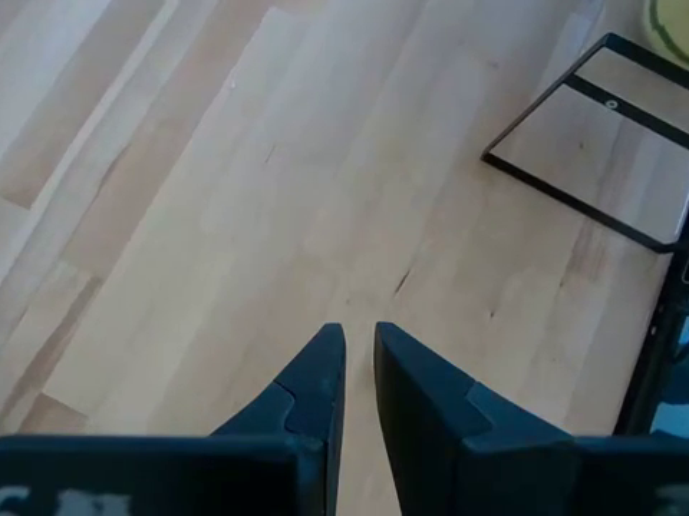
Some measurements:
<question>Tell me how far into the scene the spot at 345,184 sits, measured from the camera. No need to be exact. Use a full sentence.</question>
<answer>The camera sees the spot at 345,184 at a depth of 45 cm.</answer>
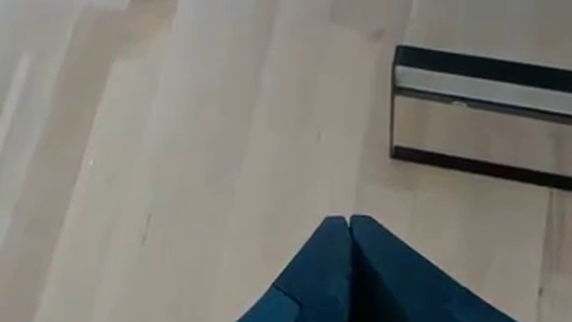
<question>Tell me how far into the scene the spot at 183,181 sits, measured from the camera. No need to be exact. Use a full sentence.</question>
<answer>The camera sees the spot at 183,181 at a depth of 46 cm.</answer>
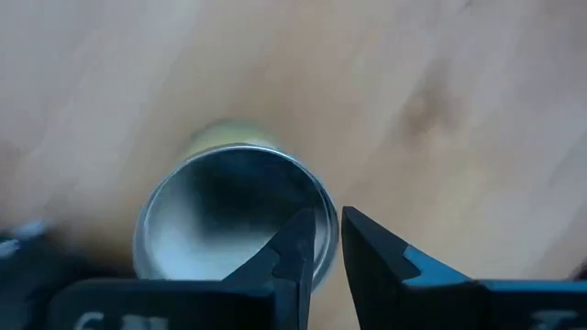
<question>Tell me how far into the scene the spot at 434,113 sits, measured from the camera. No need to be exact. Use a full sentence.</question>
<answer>The camera sees the spot at 434,113 at a depth of 20 cm.</answer>
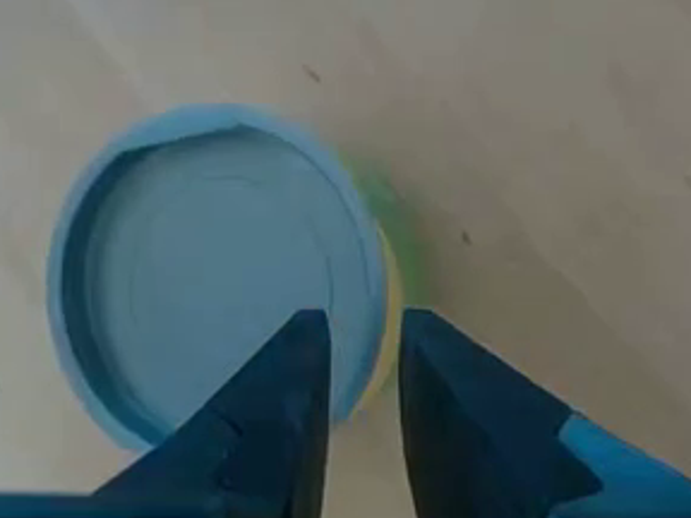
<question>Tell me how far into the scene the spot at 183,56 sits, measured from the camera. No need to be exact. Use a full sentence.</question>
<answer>The camera sees the spot at 183,56 at a depth of 17 cm.</answer>
